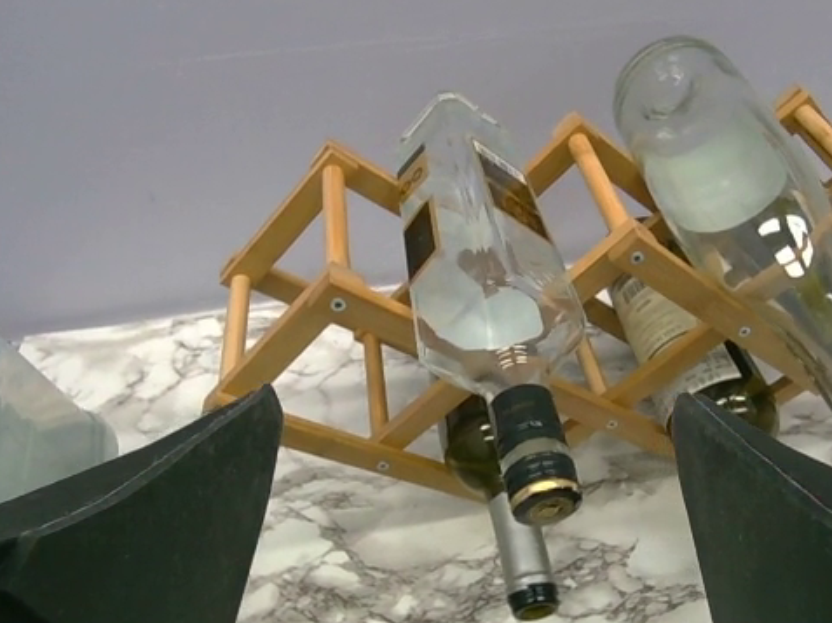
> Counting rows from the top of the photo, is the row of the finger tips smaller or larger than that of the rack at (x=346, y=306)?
The row number is larger for the finger tips.
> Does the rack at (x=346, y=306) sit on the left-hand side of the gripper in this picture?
yes
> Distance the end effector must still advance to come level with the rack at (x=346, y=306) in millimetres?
I'd say 138 millimetres.
